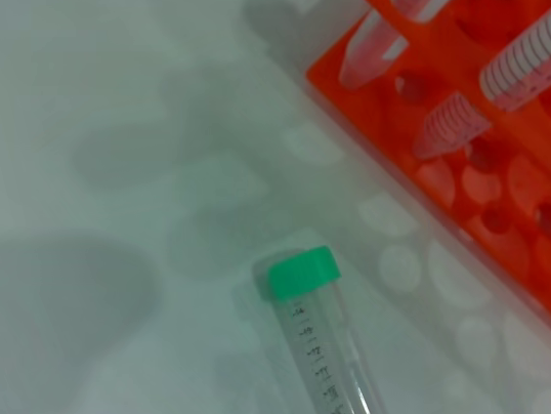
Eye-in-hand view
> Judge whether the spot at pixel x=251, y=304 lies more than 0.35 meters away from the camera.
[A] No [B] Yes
A
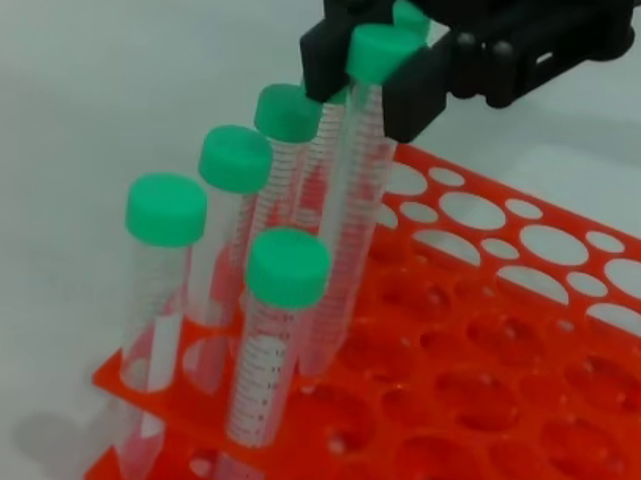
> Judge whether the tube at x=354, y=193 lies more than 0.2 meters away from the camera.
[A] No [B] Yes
B
